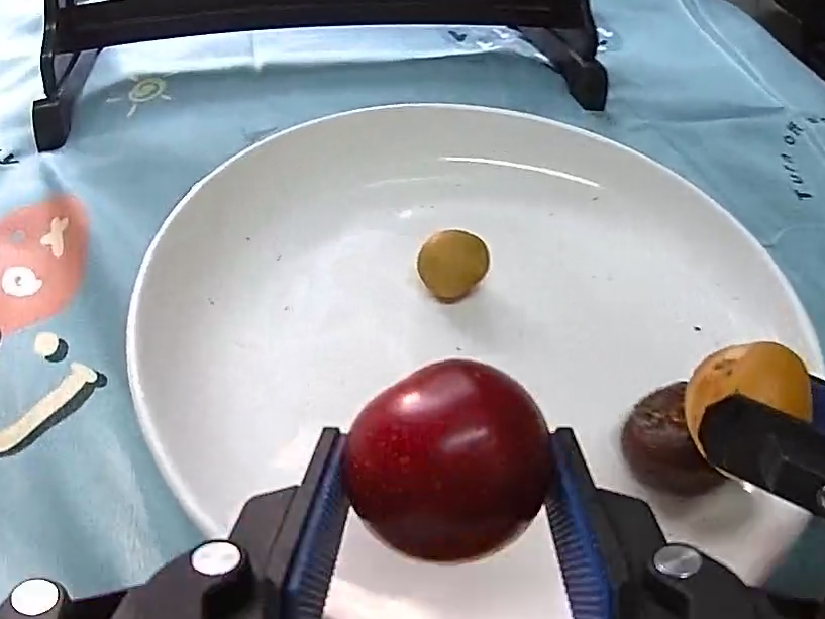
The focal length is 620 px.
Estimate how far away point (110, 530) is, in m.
0.16
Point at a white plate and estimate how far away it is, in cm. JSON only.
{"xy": [264, 351], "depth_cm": 21.6}
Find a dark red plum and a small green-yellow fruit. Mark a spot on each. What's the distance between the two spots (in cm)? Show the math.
Dark red plum: at (447, 457), depth ≈ 9.8 cm
Small green-yellow fruit: at (452, 264), depth ≈ 23.7 cm
Offset in the image plane ≈ 3.6 cm
Depth offset = 23.7 - 9.8 = 13.9 cm
Total distance = sqrt(offset in the image plane^2 + depth offset^2) = sqrt(3.6^2 + 13.9^2) = 14.4 cm
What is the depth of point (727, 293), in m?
0.26
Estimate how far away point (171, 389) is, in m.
0.18
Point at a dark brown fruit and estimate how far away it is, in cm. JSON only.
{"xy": [662, 449], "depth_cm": 18.6}
